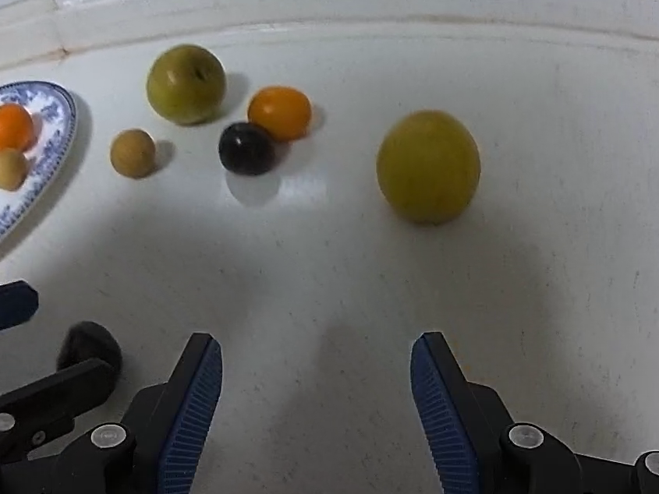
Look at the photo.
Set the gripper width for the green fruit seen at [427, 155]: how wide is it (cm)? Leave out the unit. 4.6
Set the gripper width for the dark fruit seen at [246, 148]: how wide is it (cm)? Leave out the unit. 3.0
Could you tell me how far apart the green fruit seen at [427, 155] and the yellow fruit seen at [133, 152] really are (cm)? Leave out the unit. 15.5
